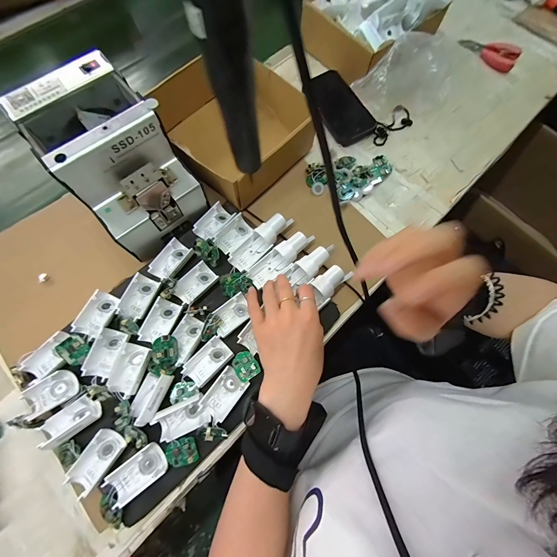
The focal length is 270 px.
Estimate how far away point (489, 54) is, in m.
0.54
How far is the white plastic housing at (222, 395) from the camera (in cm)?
32.2
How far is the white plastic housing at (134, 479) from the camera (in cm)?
29.8
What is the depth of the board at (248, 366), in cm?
34.1
